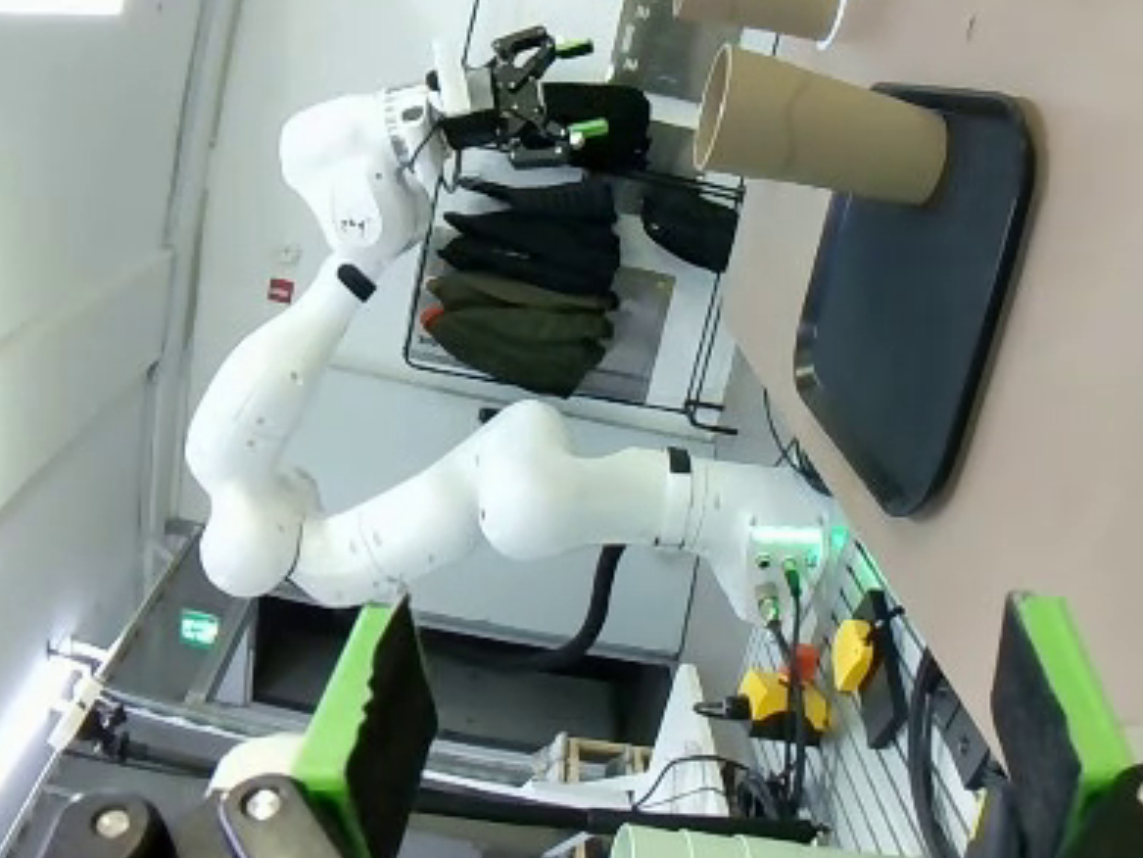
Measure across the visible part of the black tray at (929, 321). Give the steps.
Physical span ≈ 26.7 cm
Edges: (855, 475), (965, 91)
Span in pixels = √((965 - 855)² + (475 - 91)²) = 399 px
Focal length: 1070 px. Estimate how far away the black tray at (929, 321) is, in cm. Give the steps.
Depth = focal length × physical span / span in pixels = 1070 × 26.7 / 399 = 71.6 cm
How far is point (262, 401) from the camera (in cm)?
105.0
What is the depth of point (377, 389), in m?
4.47
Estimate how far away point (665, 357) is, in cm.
467.7
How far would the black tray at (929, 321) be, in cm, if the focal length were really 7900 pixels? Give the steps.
Depth = focal length × physical span / span in pixels = 7900 × 26.7 / 399 = 528.6 cm
